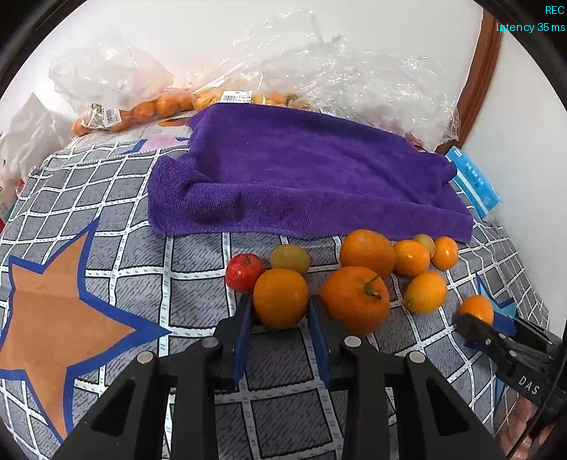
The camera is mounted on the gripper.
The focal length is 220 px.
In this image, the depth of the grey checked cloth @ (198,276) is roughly 13 centimetres.
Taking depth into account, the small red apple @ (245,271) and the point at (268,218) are 5 centimetres apart.
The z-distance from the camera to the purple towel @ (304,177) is 22 centimetres.
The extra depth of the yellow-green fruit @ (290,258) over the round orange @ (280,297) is 3 centimetres.
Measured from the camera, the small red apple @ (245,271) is 12 centimetres away.
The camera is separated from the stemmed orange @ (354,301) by 10 centimetres.
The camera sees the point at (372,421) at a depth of 4 centimetres.
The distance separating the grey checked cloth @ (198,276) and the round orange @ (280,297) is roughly 6 centimetres.
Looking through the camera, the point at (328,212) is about 15 centimetres away.
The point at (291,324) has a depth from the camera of 11 centimetres.
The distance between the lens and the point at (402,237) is 18 centimetres.
